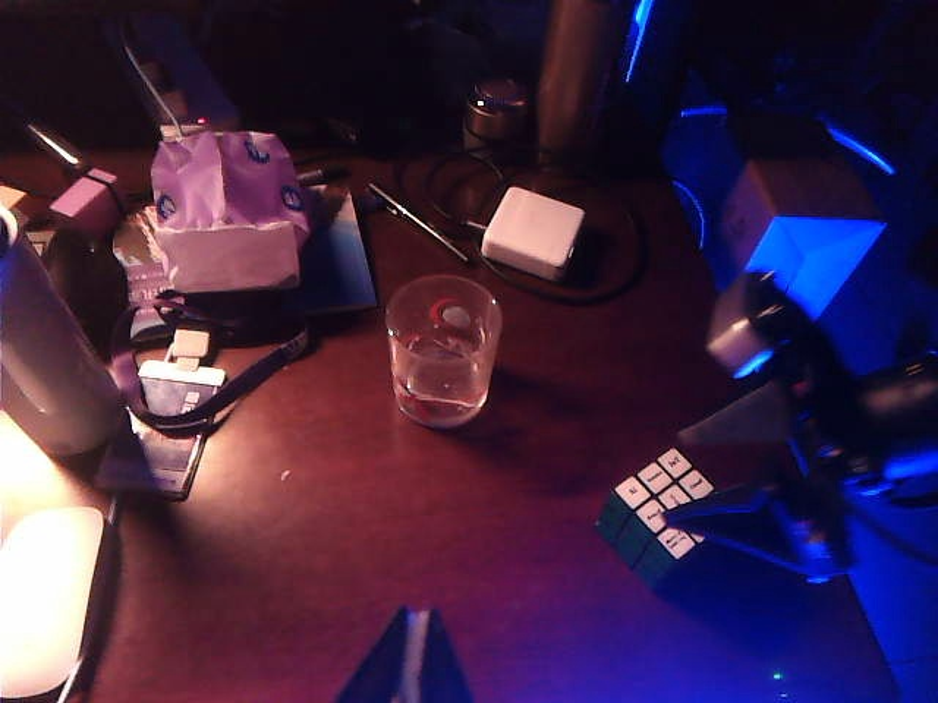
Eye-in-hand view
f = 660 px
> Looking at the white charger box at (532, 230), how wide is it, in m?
Roughly 0.077 m
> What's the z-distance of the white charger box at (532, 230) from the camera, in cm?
Roughly 60.1 cm
